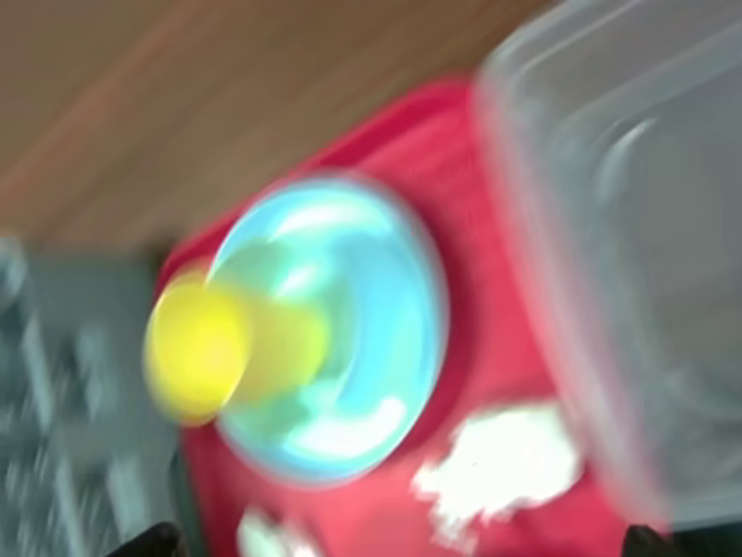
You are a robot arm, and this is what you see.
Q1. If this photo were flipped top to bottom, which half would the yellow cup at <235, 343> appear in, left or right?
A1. left

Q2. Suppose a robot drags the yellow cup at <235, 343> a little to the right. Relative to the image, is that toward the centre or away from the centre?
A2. toward the centre

